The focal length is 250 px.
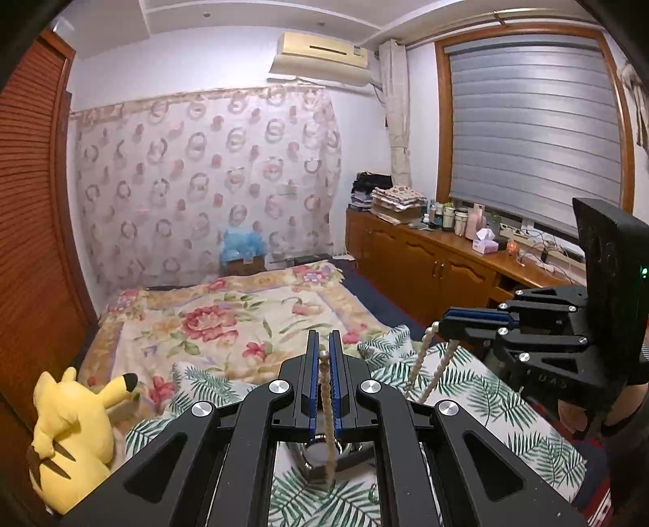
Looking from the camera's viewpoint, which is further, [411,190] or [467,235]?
[411,190]

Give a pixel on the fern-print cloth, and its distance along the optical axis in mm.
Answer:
(479,389), 376 mm

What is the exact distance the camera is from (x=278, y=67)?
56.58 inches

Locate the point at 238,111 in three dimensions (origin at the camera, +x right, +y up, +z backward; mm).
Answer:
(-679, 1294, -1571)

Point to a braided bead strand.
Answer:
(327, 422)

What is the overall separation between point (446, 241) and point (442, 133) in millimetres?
930

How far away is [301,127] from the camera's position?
1824mm

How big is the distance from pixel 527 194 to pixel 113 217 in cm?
299.0

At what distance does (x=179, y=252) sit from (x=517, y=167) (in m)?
2.590

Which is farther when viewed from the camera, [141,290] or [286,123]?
[286,123]

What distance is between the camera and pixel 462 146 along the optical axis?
1516mm

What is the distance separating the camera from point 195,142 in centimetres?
152.7

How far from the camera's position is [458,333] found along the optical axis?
153 millimetres

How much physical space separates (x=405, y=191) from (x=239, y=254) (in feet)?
4.616

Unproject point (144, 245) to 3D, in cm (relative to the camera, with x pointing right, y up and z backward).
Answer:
(-145.3, 24.3, -162.1)

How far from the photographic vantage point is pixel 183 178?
1.594 meters

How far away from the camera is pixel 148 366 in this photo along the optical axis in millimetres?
714

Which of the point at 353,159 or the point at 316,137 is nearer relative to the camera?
the point at 316,137

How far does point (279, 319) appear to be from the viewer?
108.1cm
